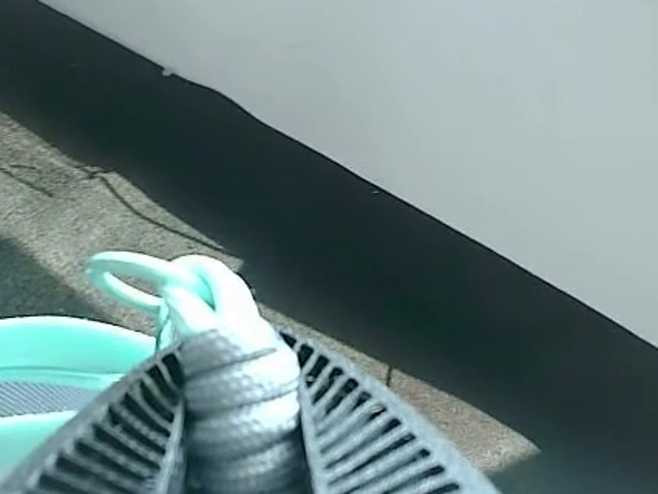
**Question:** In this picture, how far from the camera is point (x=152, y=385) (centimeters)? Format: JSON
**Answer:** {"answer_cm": 11.0}

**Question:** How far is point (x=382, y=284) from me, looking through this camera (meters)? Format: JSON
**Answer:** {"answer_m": 0.434}

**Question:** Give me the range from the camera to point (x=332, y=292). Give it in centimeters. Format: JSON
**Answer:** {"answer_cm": 42.5}

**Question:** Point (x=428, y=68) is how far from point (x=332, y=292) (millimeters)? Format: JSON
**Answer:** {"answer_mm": 143}

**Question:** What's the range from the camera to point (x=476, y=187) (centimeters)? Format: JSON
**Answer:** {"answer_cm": 42.0}

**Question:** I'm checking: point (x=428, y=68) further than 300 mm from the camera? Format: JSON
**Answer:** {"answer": true}

